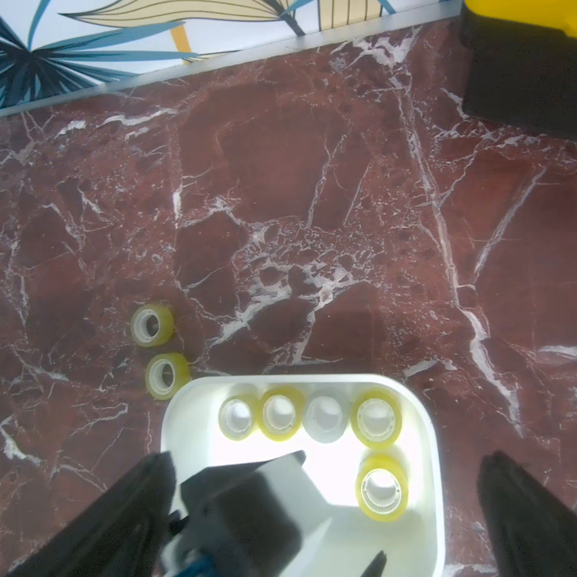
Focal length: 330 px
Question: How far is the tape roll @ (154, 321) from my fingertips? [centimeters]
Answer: The fingertips are 36.4 centimeters from the tape roll @ (154, 321).

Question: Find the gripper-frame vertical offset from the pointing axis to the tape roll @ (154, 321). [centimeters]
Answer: The up/down offset of the tape roll @ (154, 321) from the tool axis, in the end effector's frame, is 12.7 centimeters down.

